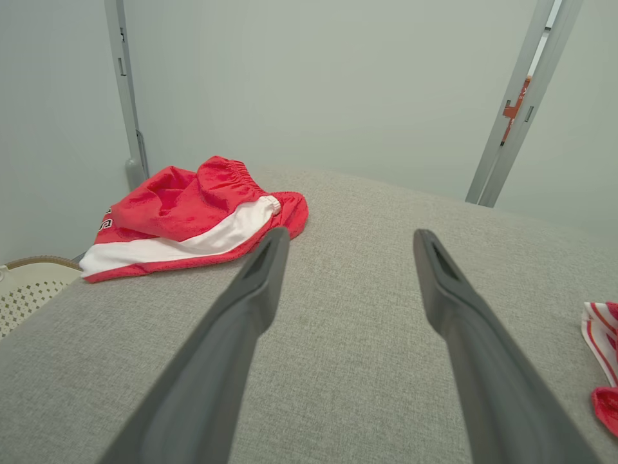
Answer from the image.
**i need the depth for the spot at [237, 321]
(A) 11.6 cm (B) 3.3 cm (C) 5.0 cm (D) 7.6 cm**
D

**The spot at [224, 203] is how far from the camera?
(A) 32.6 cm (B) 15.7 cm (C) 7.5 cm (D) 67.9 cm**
A

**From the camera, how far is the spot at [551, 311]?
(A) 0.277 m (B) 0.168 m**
A

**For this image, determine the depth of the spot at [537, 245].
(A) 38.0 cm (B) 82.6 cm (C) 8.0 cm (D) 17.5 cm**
A

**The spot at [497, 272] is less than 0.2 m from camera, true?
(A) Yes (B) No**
B

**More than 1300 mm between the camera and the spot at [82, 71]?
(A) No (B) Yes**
A

